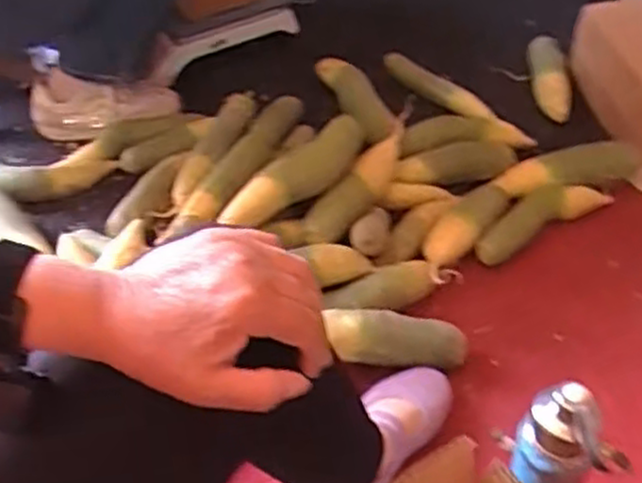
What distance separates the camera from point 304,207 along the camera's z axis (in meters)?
0.999

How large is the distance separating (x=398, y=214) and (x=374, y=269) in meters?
0.137

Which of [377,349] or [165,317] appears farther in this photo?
[377,349]

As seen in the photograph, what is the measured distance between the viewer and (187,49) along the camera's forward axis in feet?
4.071

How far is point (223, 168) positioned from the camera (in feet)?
3.385

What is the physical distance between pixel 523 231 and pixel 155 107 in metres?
0.626

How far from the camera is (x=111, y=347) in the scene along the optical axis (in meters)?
0.375

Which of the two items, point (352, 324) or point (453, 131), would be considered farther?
point (453, 131)

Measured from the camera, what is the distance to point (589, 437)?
61.1 centimetres

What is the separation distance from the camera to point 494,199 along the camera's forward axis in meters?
1.055

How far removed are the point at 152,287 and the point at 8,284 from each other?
6.9 cm

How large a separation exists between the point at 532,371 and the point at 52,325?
2.279 feet

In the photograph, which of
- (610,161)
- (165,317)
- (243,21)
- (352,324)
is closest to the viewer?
(165,317)

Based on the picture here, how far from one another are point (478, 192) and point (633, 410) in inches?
14.12

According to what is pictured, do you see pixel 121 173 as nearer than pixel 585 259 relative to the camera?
No

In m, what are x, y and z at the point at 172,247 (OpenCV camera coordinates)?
(-0.081, 0.003, 0.406)

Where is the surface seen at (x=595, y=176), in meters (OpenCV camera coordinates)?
(0.408, -0.096, 1.102)

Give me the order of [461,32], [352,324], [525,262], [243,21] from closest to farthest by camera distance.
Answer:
[352,324] < [525,262] < [243,21] < [461,32]

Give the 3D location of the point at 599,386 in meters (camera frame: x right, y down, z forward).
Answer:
(0.339, 0.176, 0.908)

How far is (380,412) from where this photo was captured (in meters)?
0.807

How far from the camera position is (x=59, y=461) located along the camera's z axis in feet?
1.363

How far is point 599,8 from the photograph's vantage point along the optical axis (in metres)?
1.190

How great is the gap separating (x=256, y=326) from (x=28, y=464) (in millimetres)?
152
